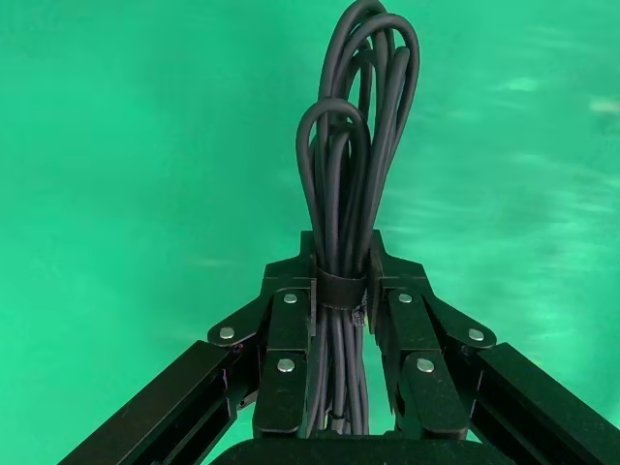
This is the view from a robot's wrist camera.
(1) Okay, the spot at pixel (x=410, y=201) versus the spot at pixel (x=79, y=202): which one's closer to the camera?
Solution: the spot at pixel (x=410, y=201)
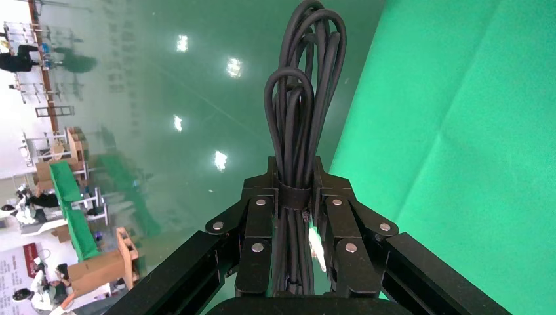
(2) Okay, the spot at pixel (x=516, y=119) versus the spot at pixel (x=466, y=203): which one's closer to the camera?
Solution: the spot at pixel (x=516, y=119)
